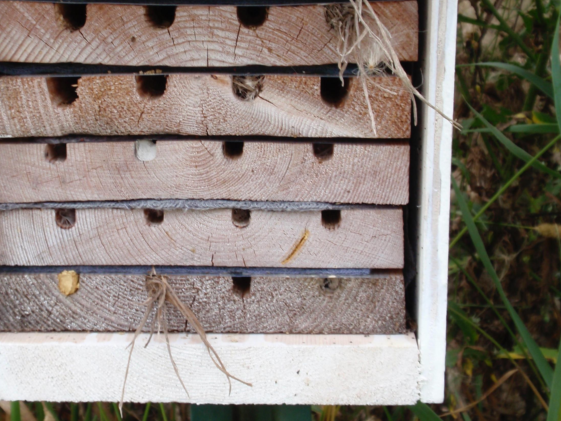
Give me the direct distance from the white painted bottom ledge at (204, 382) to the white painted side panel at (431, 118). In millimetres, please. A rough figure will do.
115 millimeters
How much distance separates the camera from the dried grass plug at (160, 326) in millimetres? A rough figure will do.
332 millimeters
